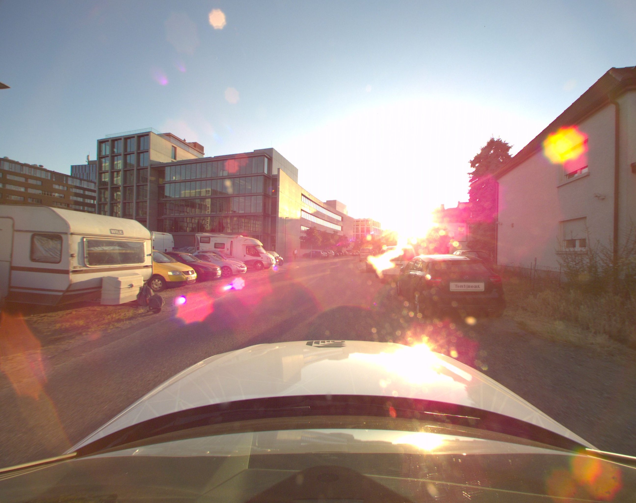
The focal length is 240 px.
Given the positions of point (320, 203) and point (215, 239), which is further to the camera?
point (320, 203)

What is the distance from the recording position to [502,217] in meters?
14.3

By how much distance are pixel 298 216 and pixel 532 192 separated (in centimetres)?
4226

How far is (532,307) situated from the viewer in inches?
243

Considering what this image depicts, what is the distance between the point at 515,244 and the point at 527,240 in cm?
124

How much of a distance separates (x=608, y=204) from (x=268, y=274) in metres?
16.0

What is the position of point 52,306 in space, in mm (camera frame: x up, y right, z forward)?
(-1281, -6193, 5462)

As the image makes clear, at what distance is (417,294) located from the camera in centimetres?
546

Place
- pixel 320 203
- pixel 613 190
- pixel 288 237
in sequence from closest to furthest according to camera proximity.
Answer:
pixel 613 190
pixel 288 237
pixel 320 203

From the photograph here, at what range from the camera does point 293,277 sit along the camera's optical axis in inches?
587

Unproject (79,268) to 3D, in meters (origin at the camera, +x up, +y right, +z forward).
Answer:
(-0.38, -5.05, 4.95)

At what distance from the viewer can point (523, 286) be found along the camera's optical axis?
808cm

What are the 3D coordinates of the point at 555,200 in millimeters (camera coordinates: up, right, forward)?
(1976, 9489, 9669)

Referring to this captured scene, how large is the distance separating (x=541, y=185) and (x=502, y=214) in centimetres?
393

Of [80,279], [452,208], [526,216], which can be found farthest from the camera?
[452,208]

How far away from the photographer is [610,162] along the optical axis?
23.8ft

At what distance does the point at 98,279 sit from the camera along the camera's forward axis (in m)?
5.37

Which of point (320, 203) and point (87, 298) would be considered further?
point (320, 203)

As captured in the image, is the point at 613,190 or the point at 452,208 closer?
the point at 613,190

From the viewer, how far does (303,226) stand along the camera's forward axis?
5469 cm

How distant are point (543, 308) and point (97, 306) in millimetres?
10661

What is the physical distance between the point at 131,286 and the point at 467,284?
25.3ft

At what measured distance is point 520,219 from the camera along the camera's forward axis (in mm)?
12297
